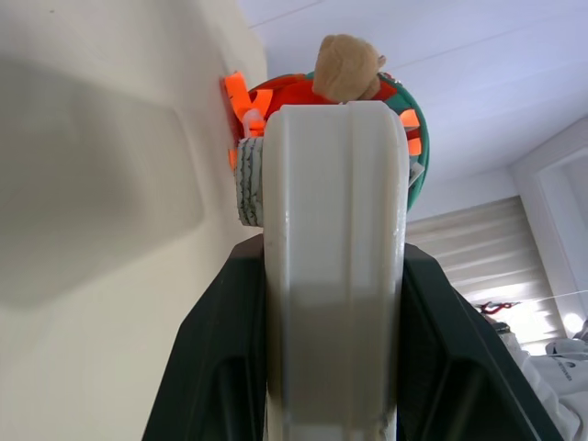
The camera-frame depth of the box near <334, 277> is 2.7 inches.
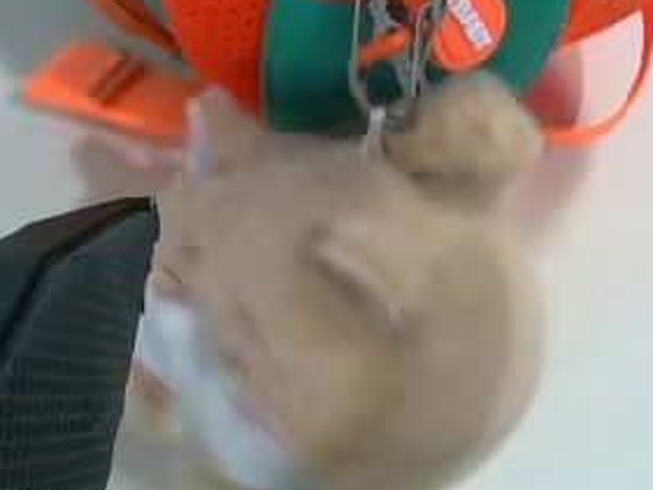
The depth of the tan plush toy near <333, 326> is 4.8 inches.
